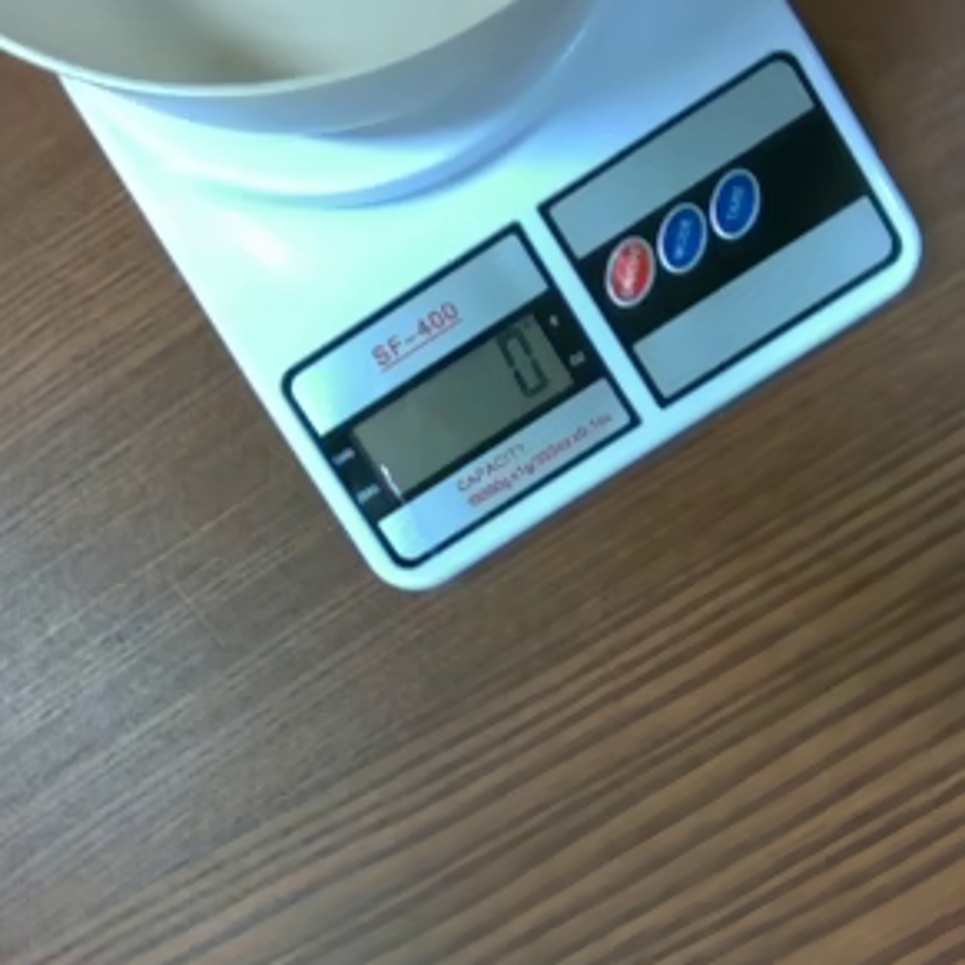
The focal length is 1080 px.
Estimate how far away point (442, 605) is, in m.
0.278
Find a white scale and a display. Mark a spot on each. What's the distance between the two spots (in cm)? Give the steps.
White scale: at (512, 280), depth ≈ 25.2 cm
Display: at (502, 379), depth ≈ 25.5 cm
Gap in the image plane ≈ 2.3 cm
Depth gap = 25.5 - 25.2 = 0.3 cm
Straight-line distance = √(gap in the image plane² + depth gap²) = √(2.3² + 0.3²) = 2.3 cm
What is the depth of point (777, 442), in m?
0.271
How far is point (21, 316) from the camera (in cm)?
28.3
